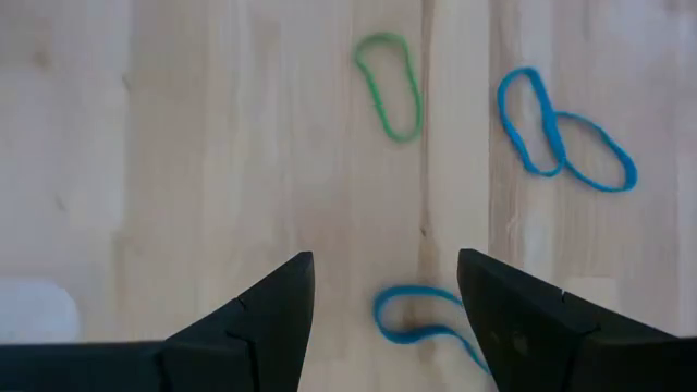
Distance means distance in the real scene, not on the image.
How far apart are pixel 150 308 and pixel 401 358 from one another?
0.16 metres

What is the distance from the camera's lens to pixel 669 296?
252 mm

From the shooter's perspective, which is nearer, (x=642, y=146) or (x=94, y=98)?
(x=94, y=98)

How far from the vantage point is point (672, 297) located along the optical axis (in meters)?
0.25

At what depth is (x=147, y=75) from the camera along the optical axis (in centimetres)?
22.2

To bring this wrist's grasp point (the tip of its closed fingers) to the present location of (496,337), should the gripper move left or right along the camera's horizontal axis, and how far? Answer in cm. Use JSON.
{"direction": "right", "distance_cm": 2.4}

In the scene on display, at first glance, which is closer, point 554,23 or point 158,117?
point 158,117

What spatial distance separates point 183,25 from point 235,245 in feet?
0.48

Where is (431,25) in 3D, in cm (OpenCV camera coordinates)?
(5.5, -11.9, 24.0)

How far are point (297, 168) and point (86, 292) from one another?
5.98 inches

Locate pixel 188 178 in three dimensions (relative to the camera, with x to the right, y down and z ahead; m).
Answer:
(-0.103, -0.014, 0.224)

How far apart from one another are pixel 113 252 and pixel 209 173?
0.08 meters

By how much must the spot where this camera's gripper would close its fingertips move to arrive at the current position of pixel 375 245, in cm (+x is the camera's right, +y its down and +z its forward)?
(0.6, 1.1, 12.4)

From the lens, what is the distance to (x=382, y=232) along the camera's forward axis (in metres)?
0.23

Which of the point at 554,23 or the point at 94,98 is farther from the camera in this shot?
the point at 554,23

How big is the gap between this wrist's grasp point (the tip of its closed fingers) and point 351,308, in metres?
0.13

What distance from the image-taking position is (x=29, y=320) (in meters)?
0.21

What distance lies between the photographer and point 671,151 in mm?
254

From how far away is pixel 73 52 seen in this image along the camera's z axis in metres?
0.22

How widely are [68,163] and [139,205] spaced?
0.05m

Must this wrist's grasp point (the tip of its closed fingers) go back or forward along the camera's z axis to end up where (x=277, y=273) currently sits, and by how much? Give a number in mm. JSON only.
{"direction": "back", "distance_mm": 21}

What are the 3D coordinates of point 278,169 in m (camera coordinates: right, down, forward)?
(-0.047, -0.020, 0.229)

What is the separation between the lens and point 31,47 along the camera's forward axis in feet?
0.71

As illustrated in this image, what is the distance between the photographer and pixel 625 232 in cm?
25.0

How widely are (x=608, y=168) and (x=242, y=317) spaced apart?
0.28m
